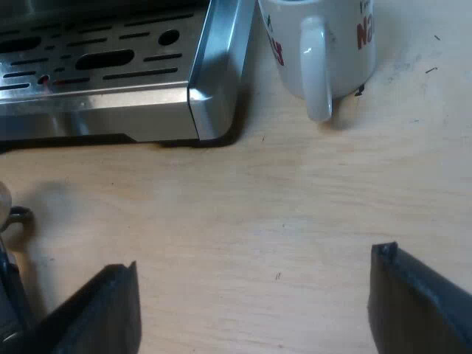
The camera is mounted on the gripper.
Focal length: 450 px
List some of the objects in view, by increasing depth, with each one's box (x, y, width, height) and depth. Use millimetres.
1. white mug: [259, 0, 117, 122], 290 mm
2. silver espresso machine: [0, 0, 256, 143], 361 mm

